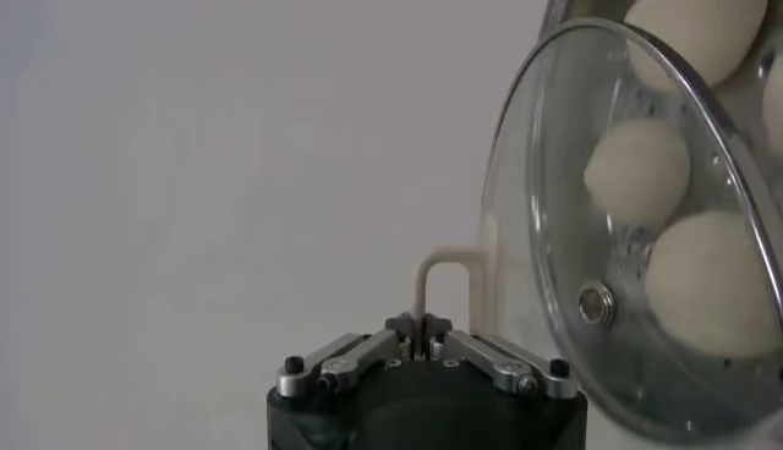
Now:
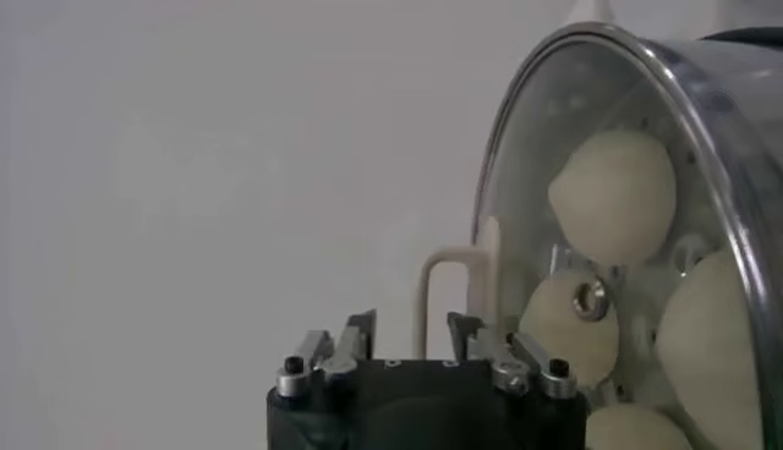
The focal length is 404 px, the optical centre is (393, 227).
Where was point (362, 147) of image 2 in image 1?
[404, 58]
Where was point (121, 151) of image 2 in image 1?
[169, 80]
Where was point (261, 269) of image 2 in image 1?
[315, 186]
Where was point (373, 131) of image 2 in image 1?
[414, 41]
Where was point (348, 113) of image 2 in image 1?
[387, 24]
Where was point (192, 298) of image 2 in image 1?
[252, 219]
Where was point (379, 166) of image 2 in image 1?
[423, 77]
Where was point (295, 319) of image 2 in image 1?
[352, 231]
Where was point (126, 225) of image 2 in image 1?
[182, 153]
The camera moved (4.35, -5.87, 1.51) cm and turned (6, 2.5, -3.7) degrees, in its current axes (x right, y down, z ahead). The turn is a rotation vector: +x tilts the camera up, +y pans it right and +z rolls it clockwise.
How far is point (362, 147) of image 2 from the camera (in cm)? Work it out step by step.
Match in image 1: (404, 58)
Lens distortion: small
Without the rotation = (404, 58) rotated by (-6, -2.5, 3.7) degrees = (395, 106)
Disparity in y = 106 - 147 = -41 px
Pixels from centre = 106 - 227 = -121 px
Depth = (focal length · move down - pixels from centre · move ahead) / disparity = (404 · (-5.87) - (-121) · 1.51) / (-41) = (-2371.48 - (-182.71)) / (-41) = -2188.77 / (-41) = 53.4 cm
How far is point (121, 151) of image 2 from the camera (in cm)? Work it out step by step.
Match in image 1: (169, 80)
Lens distortion: small
Without the rotation = (169, 80) rotated by (-6, -2.5, 3.7) degrees = (162, 109)
Disparity in y = 109 - 151 = -42 px
Pixels from centre = 109 - 227 = -118 px
Depth = (focal length · move down - pixels from centre · move ahead) / disparity = (404 · (-5.87) - (-118) · 1.51) / (-42) = (-2371.48 - (-178.18)) / (-42) = -2193.3 / (-42) = 52.2 cm
